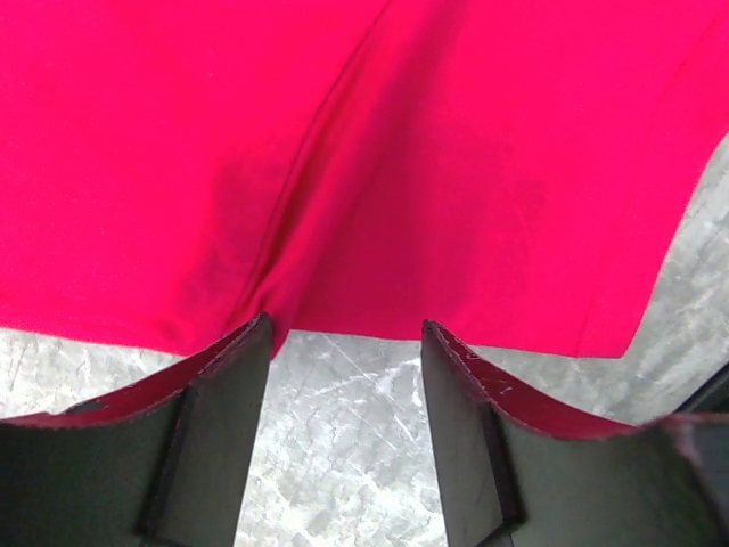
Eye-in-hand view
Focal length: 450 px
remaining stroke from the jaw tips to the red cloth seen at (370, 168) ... 4 cm
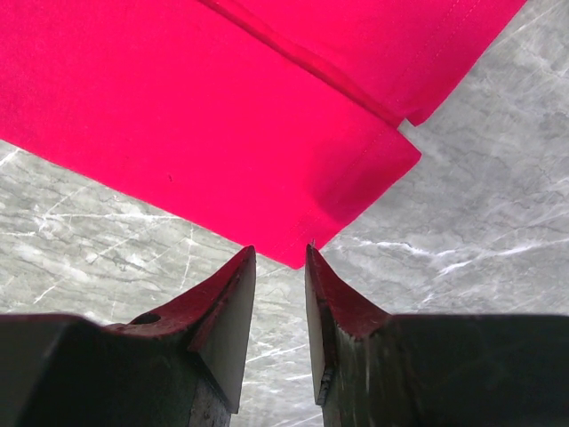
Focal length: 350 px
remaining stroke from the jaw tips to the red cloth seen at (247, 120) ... 6 cm
